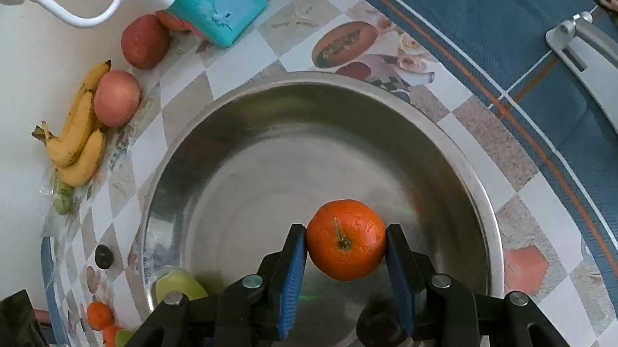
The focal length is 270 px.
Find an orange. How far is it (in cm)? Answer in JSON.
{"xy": [345, 234], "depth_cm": 10.6}
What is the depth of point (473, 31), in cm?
16.0
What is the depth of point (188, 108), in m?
0.22
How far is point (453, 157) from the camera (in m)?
0.11
